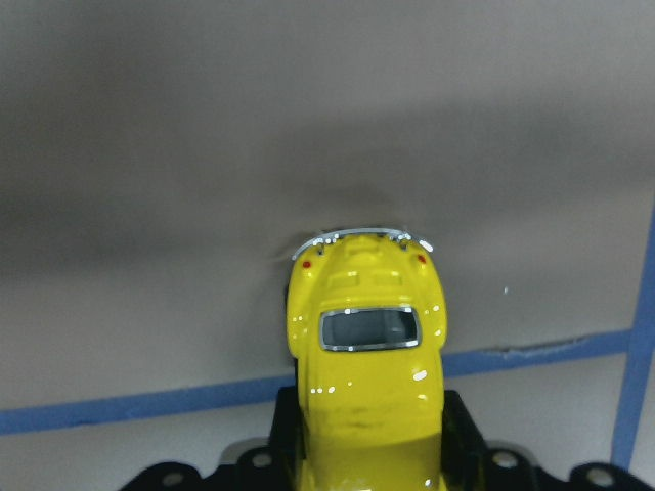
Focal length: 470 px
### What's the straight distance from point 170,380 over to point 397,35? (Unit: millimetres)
Around 131 millimetres

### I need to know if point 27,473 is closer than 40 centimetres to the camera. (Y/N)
Y

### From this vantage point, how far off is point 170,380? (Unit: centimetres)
Around 16.2 centimetres

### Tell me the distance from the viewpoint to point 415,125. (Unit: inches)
Around 5.4 inches

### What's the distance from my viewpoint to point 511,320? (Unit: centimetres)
Around 16.7 centimetres

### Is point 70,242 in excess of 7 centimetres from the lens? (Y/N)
Y

